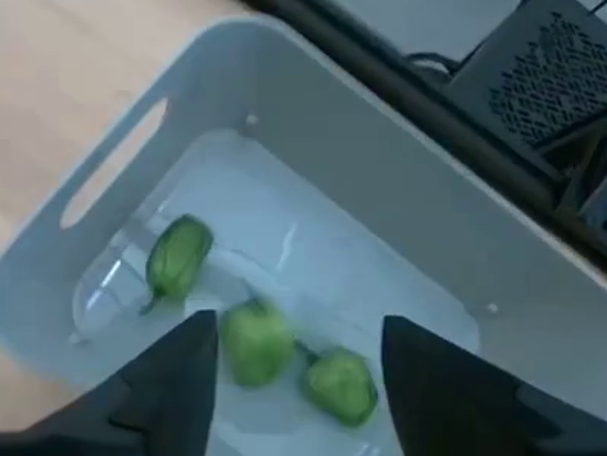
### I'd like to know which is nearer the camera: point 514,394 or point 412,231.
point 514,394

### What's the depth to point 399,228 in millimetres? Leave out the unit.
240

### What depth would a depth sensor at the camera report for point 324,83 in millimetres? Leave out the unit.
183

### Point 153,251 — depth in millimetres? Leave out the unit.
207

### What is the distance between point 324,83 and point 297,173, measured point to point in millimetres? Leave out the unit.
72

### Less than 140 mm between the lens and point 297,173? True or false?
False.

